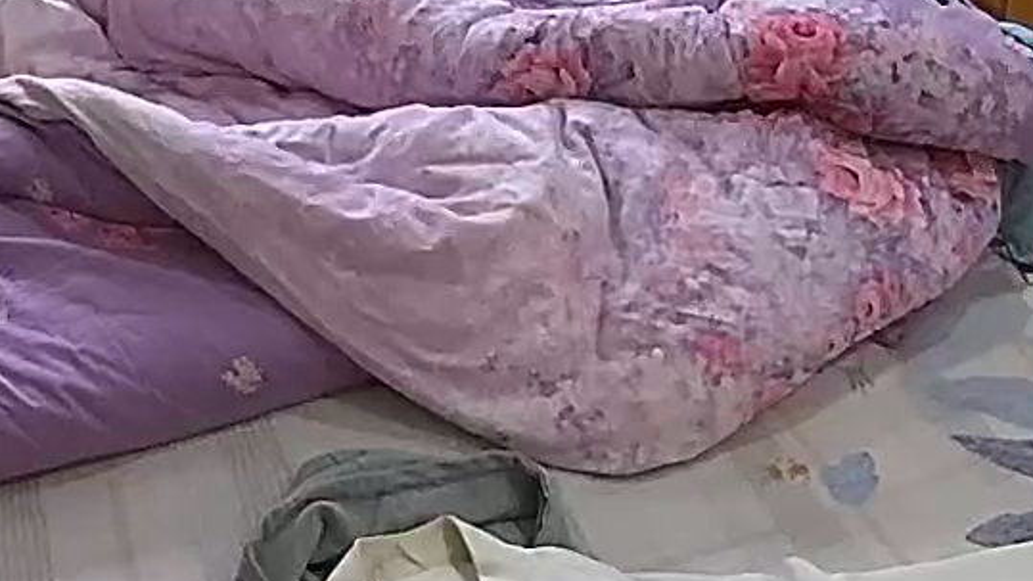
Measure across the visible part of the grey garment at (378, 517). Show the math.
True size ≈ 25.3 cm
Endpoints: (240, 563), (531, 468)
Size in the image = √((531 − 240)² + (563 − 468)²) = 306 px
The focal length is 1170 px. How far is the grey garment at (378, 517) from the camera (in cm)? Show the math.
Distance = focal length × true size / size in the image = 1170 × 25.3 / 306 = 96.7 cm
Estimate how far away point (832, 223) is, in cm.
109.8
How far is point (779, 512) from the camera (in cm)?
99.1
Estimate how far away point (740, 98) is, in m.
1.192
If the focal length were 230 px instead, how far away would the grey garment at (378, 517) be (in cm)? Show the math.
Distance = focal length × true size / size in the image = 230 × 25.3 / 306 = 19.0 cm
